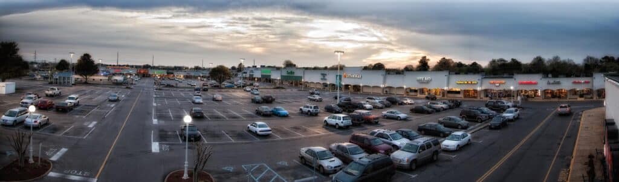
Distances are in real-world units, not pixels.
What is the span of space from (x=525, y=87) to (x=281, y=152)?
66.2 meters

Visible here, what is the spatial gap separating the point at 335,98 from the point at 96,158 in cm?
5008

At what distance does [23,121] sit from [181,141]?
49.6ft

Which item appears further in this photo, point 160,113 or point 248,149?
point 160,113

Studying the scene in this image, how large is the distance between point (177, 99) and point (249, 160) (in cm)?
4363

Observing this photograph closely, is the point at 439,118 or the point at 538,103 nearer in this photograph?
the point at 439,118

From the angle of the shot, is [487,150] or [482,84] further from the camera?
[482,84]

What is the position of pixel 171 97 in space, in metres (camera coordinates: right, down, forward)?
(-24.75, 1.08, 64.44)

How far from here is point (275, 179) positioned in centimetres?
1744

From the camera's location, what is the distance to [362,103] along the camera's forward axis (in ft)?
175

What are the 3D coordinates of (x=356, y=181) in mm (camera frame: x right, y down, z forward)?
(2038, 3868, 15445)

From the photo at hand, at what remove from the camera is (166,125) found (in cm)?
3216

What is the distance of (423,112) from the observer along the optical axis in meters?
47.2

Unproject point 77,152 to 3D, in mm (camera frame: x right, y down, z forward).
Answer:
(-13531, 3554, 20938)

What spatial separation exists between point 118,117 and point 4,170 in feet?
65.4

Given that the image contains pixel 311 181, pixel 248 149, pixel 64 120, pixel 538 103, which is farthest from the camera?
pixel 538 103

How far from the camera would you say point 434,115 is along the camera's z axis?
1809 inches

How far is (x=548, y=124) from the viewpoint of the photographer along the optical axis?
3666cm

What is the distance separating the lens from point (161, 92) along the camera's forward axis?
247ft

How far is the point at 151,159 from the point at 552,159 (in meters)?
23.3

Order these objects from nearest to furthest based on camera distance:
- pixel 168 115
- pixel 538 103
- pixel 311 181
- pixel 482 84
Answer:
pixel 311 181
pixel 168 115
pixel 538 103
pixel 482 84

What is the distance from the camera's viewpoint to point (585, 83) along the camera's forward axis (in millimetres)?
69500

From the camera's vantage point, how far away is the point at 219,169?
18844 mm
